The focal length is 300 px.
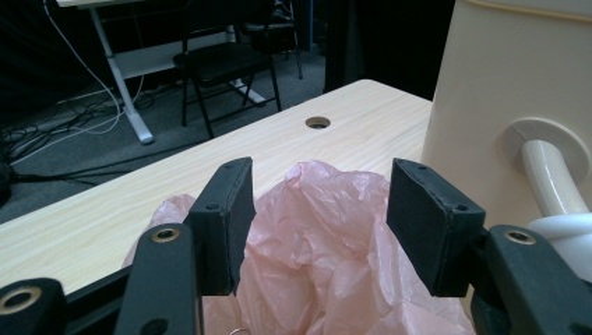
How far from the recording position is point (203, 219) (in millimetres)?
73

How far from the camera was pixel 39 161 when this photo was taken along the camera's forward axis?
5.197 feet

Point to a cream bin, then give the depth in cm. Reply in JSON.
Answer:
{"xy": [501, 77], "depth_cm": 13.9}

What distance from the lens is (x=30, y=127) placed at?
1.812 m

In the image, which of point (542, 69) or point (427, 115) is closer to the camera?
point (542, 69)

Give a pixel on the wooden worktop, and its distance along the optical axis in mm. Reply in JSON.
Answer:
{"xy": [208, 164], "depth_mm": 502}

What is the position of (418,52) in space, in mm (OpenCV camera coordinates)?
(568, -535, 1397)

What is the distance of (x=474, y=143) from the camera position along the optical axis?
0.162m

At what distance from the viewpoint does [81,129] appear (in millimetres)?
1826

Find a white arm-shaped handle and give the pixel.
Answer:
(555, 184)

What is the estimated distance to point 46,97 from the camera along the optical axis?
5.930 feet

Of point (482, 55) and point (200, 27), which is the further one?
point (200, 27)

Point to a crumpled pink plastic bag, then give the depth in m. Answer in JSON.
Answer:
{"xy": [328, 244], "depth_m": 0.230}

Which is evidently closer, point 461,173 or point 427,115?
point 461,173

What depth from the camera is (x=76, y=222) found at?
405 millimetres

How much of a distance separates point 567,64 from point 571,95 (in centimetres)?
1.3

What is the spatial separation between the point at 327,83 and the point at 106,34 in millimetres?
1304

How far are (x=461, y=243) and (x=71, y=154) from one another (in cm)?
199.0

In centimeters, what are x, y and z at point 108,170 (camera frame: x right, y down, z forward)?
(-93.5, 1.7, 150.3)

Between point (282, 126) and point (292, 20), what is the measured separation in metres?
1.841

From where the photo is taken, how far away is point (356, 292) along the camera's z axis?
0.181 meters
